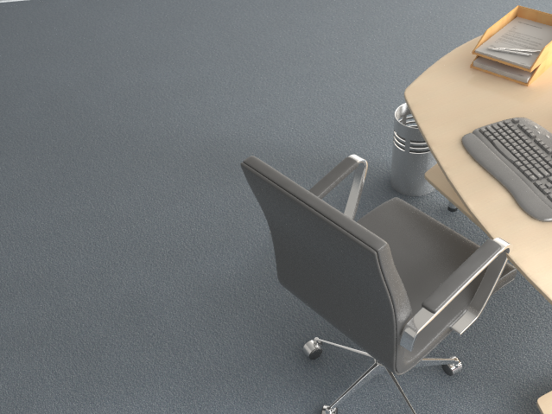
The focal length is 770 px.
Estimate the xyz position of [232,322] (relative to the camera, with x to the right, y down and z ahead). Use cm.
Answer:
(-17, 45, 299)

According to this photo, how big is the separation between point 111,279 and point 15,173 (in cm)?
99

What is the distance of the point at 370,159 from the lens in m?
3.72

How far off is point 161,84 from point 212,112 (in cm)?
45

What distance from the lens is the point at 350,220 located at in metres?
1.85

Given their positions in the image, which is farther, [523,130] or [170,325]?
[170,325]

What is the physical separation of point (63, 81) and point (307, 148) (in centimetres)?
161

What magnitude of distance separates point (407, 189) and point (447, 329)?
50.8 inches

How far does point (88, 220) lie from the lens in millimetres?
3495

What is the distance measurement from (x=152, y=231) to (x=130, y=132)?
0.81 meters

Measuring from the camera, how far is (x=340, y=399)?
2.60 meters

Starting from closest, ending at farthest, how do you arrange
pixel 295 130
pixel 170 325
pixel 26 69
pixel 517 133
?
1. pixel 517 133
2. pixel 170 325
3. pixel 295 130
4. pixel 26 69

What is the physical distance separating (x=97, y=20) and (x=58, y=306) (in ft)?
8.31

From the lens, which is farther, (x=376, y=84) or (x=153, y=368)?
(x=376, y=84)

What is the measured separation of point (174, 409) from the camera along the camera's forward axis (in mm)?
2695

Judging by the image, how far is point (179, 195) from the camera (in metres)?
3.59

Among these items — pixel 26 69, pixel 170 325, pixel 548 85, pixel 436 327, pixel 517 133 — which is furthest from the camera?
pixel 26 69

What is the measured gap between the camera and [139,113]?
4.14 meters

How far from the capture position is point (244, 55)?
4.53m

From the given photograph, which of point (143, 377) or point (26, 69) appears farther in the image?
point (26, 69)

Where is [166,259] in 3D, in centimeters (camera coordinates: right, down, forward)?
(-47, 23, 327)

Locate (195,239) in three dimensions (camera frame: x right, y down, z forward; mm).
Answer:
(-354, 145, 3357)

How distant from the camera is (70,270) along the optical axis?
3.25 meters
